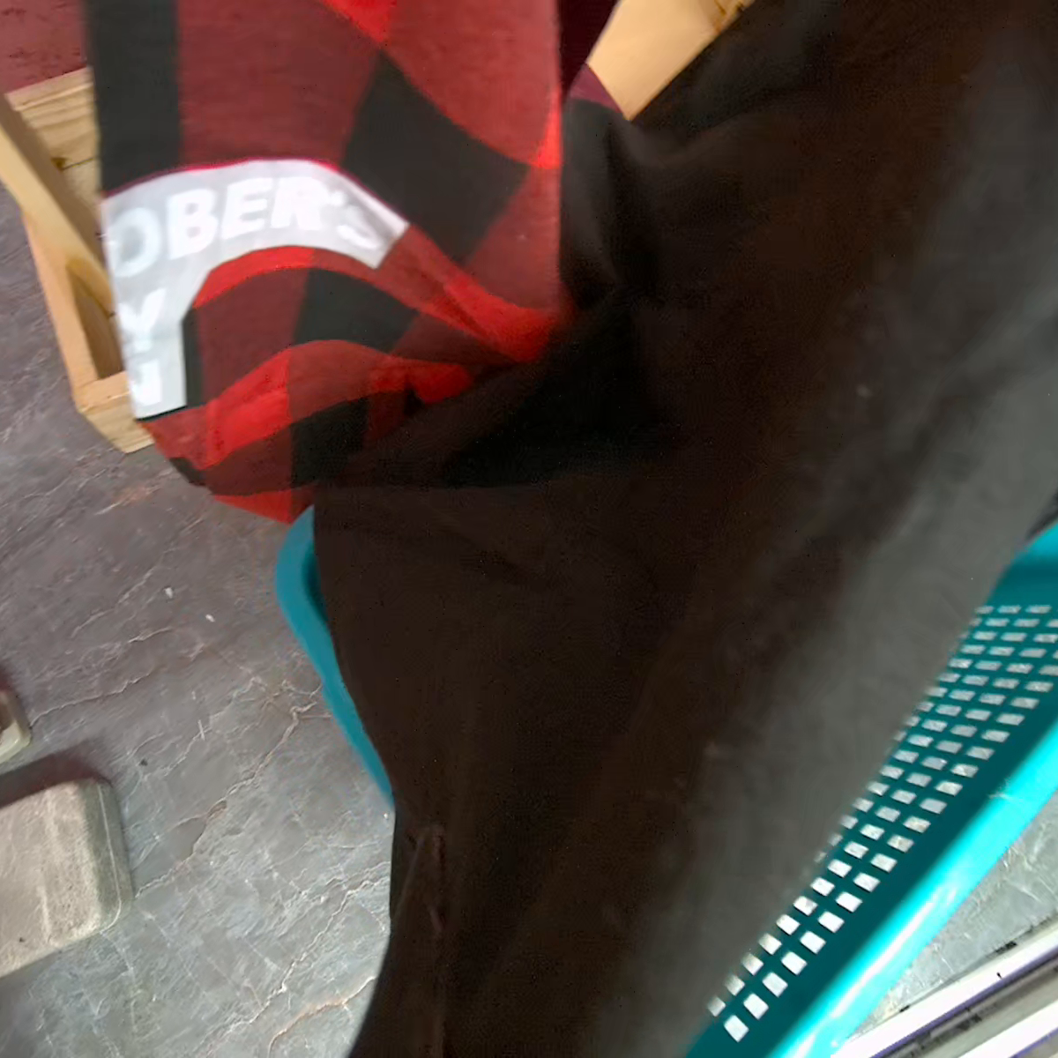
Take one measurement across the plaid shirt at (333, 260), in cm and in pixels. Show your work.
Real size ≈ 11.4 cm
Edges: (105, 260), (558, 260)
Apparent size = 558 - 105 = 453 px
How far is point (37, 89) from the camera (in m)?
0.39
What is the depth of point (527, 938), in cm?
8.0
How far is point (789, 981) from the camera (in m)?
0.22
